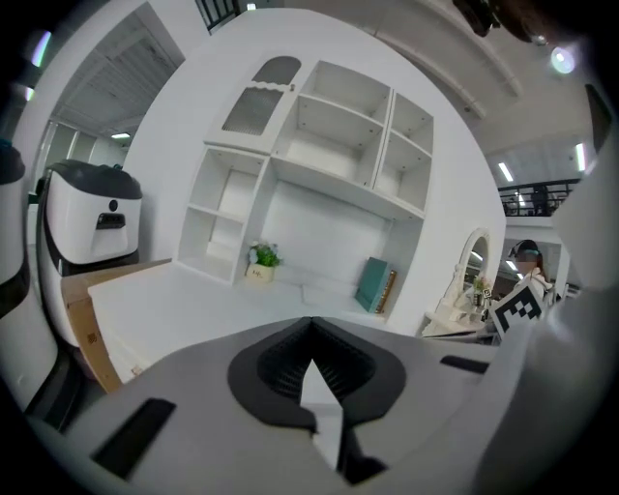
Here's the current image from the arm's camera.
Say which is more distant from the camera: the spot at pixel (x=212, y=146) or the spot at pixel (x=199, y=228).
The spot at pixel (x=199, y=228).
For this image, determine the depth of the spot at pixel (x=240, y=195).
Approximately 27 inches.
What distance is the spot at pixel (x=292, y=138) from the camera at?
Approximately 25 inches.
